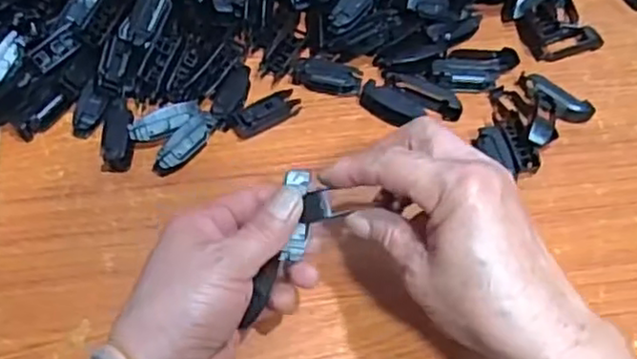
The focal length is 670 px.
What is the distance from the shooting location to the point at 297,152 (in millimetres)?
459

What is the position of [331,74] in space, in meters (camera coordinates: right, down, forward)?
(0.009, -0.073, 0.472)

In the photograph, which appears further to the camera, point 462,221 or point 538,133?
point 538,133

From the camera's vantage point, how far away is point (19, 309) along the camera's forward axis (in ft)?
1.254

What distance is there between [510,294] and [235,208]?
0.498 ft

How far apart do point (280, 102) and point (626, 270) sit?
0.246 metres

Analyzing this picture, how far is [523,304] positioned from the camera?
29.0 centimetres

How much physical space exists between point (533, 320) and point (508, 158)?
17.7cm

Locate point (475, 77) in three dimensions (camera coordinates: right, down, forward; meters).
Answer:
(0.111, -0.072, 0.482)

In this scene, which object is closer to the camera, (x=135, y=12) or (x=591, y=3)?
(x=135, y=12)

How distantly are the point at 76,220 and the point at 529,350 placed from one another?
0.276m

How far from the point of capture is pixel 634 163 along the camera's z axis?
18.51 inches

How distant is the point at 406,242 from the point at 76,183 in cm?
22.2

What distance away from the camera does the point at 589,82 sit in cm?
50.4

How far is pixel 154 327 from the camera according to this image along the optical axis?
0.981ft

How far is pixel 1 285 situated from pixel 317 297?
185 mm

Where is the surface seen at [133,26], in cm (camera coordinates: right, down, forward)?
(-12.1, -10.1, 44.1)

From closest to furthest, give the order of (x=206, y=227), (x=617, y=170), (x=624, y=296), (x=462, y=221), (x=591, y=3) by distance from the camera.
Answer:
1. (x=462, y=221)
2. (x=206, y=227)
3. (x=624, y=296)
4. (x=617, y=170)
5. (x=591, y=3)

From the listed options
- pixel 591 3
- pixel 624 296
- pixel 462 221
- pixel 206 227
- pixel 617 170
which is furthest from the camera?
pixel 591 3

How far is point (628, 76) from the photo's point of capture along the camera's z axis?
51.0 centimetres

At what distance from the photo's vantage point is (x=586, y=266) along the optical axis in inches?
16.83

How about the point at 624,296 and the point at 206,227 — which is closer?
the point at 206,227

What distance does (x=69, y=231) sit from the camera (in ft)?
1.348
